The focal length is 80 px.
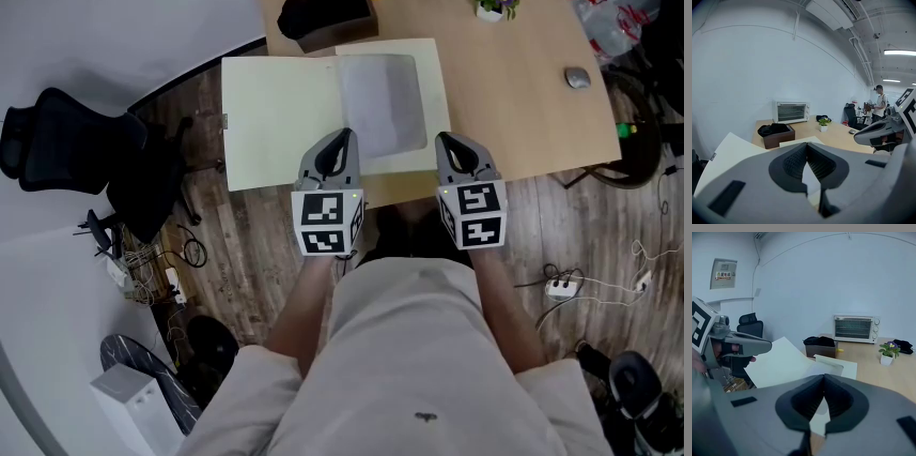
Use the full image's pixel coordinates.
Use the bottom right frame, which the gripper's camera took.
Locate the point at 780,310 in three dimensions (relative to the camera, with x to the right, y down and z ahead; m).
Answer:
(-0.407, -0.556, 1.240)

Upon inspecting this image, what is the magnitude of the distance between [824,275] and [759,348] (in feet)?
3.362

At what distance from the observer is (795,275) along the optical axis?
0.869m

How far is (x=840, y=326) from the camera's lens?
622mm

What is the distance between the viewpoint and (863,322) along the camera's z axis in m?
0.498

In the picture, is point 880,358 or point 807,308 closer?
point 880,358

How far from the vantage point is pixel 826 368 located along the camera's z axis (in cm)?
40.1

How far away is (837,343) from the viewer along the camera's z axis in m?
0.485

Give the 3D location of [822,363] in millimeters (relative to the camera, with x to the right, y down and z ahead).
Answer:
(106, 114, 438)

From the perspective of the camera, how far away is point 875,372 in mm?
284

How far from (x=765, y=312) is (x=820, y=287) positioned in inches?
46.86

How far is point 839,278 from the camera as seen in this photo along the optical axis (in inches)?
24.73

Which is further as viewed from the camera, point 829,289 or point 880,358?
point 829,289

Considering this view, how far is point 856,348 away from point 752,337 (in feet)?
2.158

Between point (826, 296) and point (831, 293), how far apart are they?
6.7cm

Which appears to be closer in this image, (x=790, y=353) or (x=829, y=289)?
(x=790, y=353)

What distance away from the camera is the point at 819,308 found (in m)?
0.907
